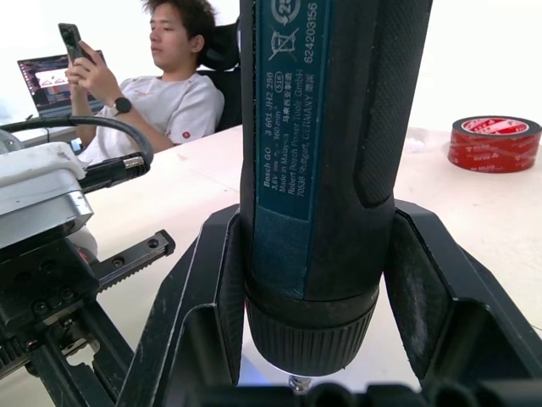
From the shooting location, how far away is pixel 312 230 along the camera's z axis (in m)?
0.068

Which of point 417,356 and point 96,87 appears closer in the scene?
point 417,356

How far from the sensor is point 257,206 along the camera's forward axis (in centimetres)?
7.2

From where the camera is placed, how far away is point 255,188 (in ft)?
0.231

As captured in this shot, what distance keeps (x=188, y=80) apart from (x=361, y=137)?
41.29 inches

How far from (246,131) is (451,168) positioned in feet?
1.564

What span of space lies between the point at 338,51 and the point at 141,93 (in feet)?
3.545

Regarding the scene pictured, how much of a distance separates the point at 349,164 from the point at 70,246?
132 mm

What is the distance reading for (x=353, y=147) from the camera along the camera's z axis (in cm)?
6.1

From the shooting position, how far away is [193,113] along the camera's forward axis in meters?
0.963

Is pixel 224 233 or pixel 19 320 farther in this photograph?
pixel 19 320

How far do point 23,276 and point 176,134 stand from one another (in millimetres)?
860

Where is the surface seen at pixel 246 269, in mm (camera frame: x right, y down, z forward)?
(-7, 17, 82)

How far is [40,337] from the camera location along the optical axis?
13.5cm

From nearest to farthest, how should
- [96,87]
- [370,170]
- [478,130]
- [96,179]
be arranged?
[370,170], [96,179], [478,130], [96,87]

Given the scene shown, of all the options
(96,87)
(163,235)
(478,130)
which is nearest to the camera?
(163,235)

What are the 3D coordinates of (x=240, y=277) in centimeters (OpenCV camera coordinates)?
(-0.8, 1.9, 8.1)

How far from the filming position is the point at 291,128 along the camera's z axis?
0.062 m

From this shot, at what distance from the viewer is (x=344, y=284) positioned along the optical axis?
0.074 m

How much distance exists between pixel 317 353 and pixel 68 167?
97mm

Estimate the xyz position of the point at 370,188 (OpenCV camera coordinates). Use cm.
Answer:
(1.9, -0.2, 6.6)

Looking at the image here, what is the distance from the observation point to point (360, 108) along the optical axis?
0.059 m
